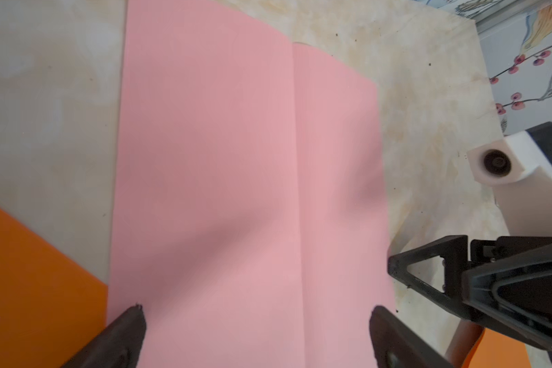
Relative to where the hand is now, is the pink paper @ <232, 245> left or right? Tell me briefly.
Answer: Looks like left.
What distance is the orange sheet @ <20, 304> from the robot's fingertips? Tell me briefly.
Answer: Distance is 8.5 cm.
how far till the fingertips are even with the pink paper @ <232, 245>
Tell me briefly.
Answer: I'd say 3.5 cm.
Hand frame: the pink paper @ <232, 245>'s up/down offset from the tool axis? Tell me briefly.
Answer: Approximately 0.8 cm up.
